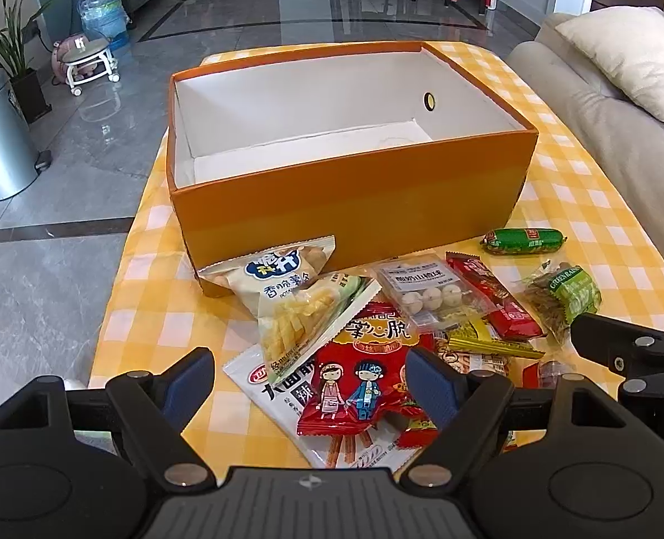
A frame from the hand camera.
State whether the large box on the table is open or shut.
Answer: The large box is open at the top.
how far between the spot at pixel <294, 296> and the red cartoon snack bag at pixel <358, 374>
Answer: 64 mm
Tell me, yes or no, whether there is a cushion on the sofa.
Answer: Yes, a pale one.
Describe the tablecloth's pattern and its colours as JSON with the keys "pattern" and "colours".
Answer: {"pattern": "checked", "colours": ["yellow", "white"]}
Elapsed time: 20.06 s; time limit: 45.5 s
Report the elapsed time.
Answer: The elapsed time is 20.06 s.
